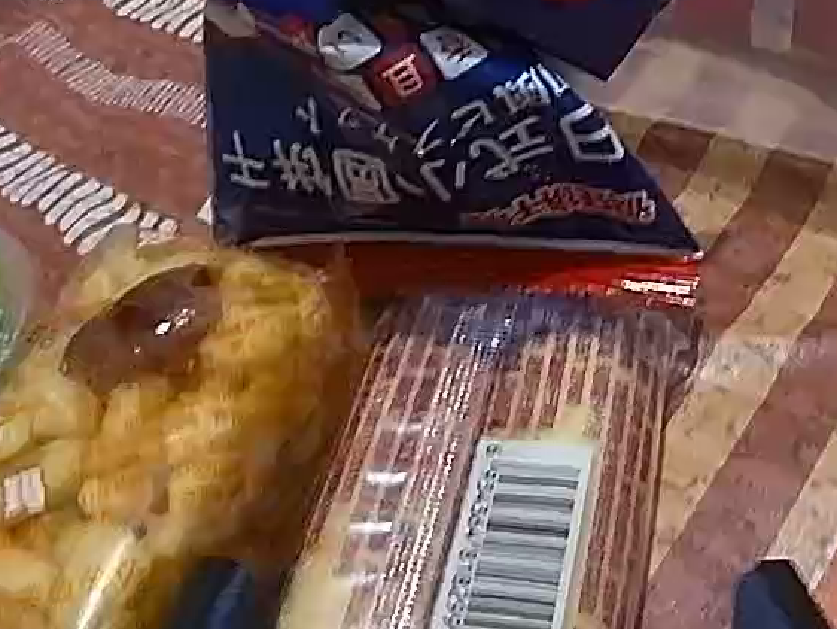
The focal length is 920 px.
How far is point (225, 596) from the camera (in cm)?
10.1
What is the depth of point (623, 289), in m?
0.138
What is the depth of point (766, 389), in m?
0.141
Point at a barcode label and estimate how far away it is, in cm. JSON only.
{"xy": [496, 607], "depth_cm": 10.4}
